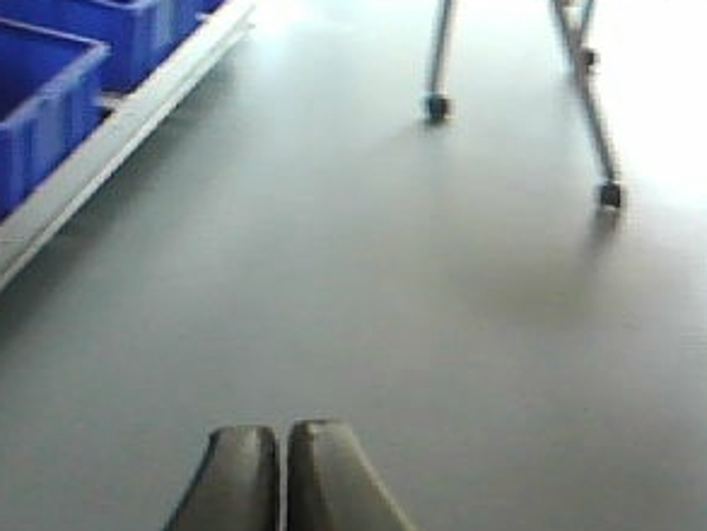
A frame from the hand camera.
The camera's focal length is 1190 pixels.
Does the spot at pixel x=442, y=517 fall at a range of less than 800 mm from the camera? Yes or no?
No
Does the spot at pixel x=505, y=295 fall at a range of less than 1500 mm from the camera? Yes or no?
No
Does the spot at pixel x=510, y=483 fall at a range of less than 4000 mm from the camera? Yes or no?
Yes
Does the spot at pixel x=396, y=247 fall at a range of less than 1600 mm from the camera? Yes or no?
No
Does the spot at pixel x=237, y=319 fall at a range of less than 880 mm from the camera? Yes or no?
No
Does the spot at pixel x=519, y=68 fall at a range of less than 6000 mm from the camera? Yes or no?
Yes
